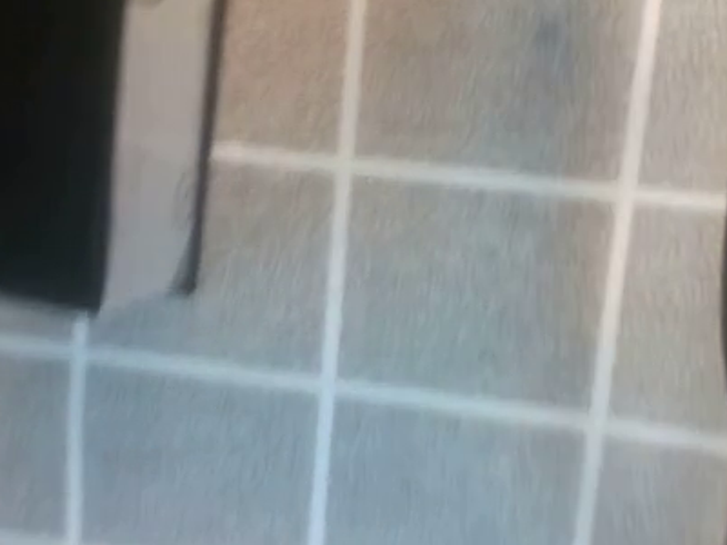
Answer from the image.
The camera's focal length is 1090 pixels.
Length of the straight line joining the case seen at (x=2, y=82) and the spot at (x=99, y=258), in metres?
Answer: 0.028 m
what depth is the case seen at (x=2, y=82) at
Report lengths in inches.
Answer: 6.4 in
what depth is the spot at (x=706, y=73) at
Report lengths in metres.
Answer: 0.175 m
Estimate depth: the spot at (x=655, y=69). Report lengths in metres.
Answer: 0.177 m
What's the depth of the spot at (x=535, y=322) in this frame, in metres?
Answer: 0.186 m
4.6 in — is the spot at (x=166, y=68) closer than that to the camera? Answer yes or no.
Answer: No
